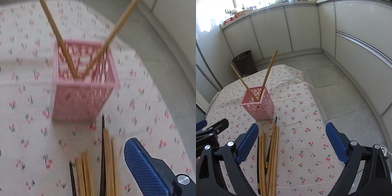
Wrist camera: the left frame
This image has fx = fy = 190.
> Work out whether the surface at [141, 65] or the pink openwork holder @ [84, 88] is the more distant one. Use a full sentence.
As for the surface at [141, 65] and the pink openwork holder @ [84, 88], the farther away is the surface at [141, 65].
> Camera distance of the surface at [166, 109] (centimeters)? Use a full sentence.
The distance from the camera to the surface at [166, 109] is 34.1 cm.
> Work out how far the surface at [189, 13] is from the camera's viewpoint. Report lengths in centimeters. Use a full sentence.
The scene depth at the surface at [189, 13] is 71.0 cm.
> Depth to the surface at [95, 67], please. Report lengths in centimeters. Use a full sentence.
The distance between the lens and the surface at [95, 67] is 25.6 cm.
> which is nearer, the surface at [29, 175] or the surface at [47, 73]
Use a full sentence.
In the comparison between the surface at [29, 175] and the surface at [47, 73], the closer to the camera is the surface at [29, 175].
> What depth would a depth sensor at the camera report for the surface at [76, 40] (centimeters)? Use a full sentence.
The camera sees the surface at [76, 40] at a depth of 23.3 cm.
